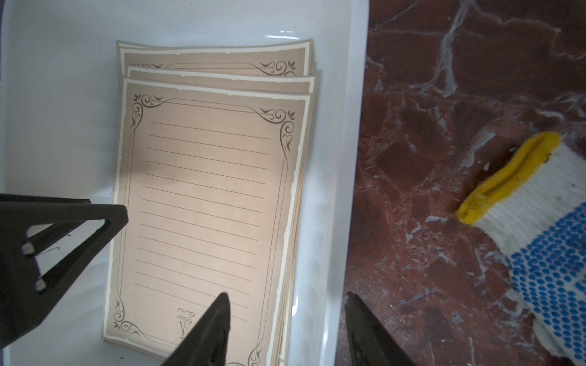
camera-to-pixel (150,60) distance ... 19.7cm.
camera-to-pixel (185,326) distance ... 20.7cm.
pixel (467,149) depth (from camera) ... 15.2cm.
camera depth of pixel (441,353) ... 16.3cm.
